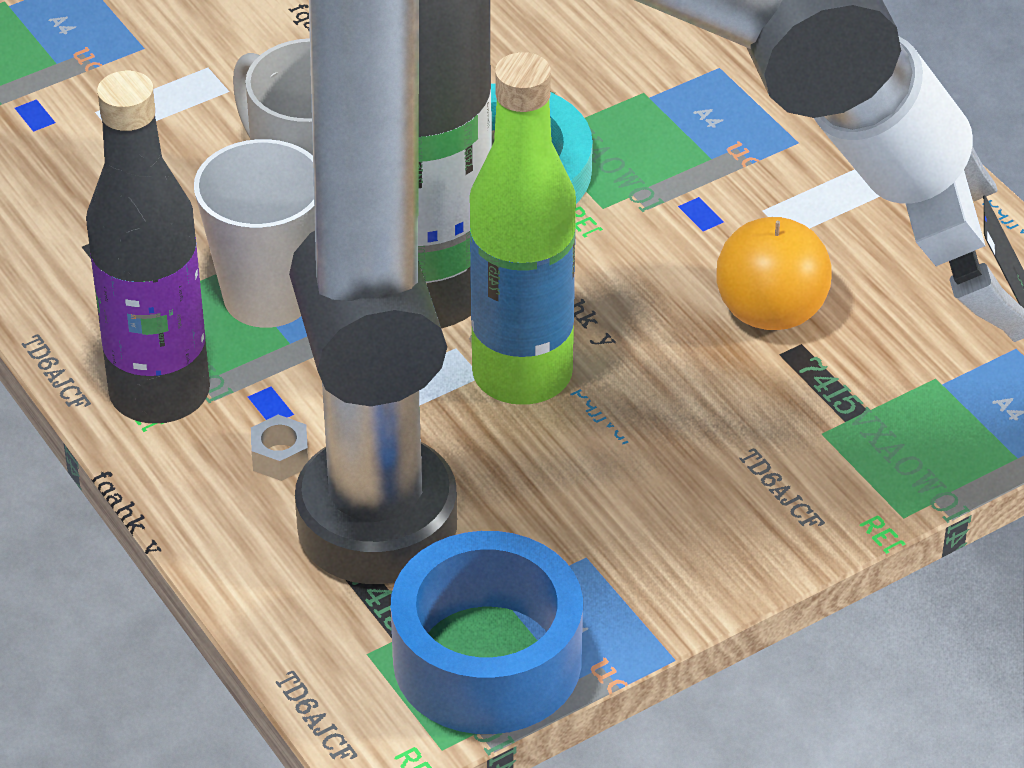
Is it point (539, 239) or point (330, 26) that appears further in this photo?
point (539, 239)

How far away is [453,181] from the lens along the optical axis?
1.850 m

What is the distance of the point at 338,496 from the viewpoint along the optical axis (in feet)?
5.815

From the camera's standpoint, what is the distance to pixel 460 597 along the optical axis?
1.767 meters

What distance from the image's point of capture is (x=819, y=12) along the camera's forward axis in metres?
1.522

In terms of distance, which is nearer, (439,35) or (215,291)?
(439,35)

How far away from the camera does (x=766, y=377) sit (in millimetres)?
1901

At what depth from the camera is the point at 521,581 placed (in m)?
1.754

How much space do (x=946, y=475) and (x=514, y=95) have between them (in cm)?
34.3

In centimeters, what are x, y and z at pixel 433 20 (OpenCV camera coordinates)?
(-4.3, -20.0, 176.2)

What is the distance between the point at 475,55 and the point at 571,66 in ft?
1.012

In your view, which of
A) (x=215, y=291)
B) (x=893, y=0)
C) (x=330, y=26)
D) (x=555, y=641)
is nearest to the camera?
(x=330, y=26)

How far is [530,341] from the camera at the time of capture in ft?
6.065

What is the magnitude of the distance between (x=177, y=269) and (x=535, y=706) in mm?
322

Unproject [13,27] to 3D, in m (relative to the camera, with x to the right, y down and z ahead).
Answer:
(-0.331, -0.237, 2.129)

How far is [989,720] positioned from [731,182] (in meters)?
0.646

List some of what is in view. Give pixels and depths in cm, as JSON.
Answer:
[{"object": "cup", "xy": [257, 225], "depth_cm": 185.7}, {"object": "bottle", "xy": [522, 245], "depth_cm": 179.4}]

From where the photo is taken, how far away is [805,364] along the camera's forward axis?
6.263 feet
